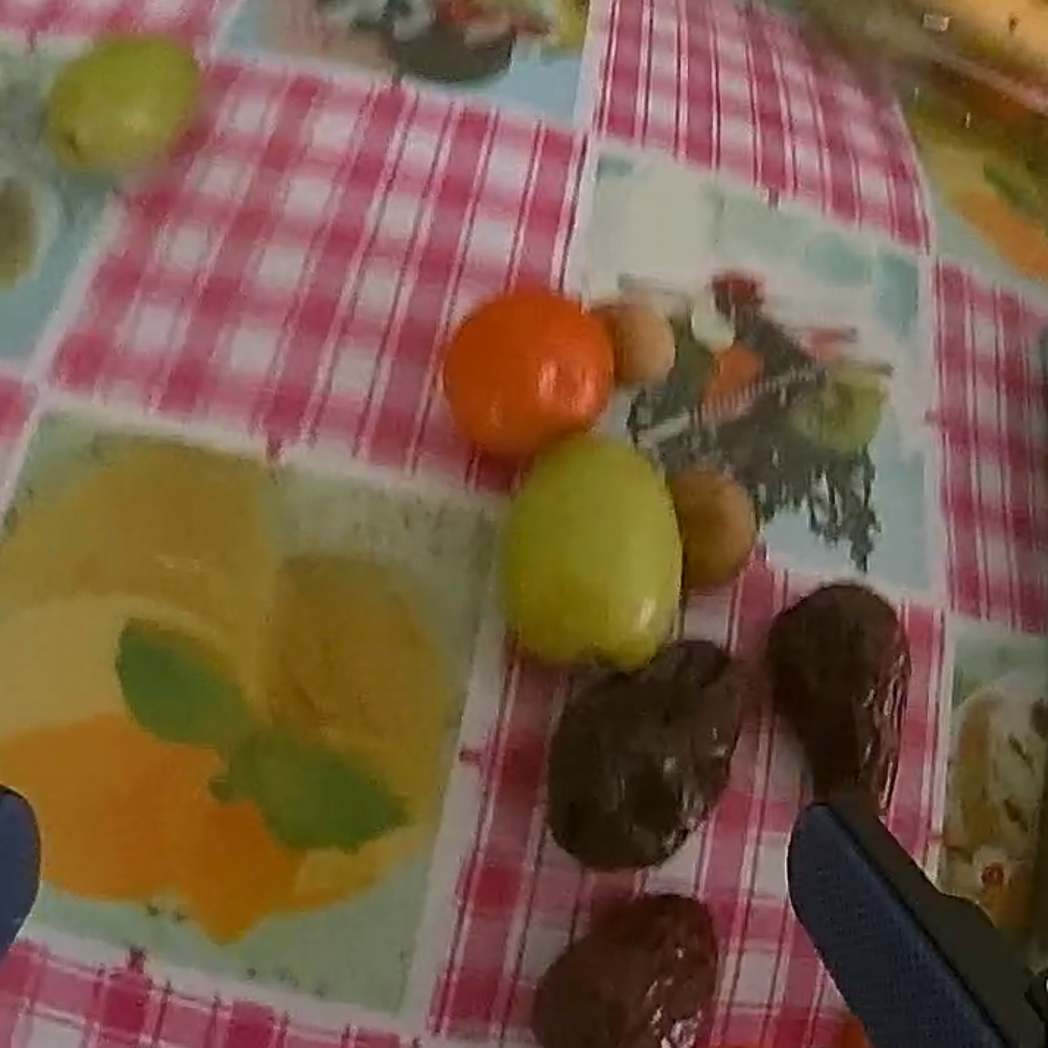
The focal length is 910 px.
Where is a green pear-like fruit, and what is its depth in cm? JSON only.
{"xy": [591, 563], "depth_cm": 17.5}
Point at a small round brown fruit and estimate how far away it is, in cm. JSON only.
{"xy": [713, 510], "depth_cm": 19.4}
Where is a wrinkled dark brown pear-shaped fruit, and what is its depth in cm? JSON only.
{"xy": [835, 650], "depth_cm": 18.1}
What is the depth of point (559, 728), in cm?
17.8
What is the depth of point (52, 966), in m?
0.162
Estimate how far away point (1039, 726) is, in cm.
20.9
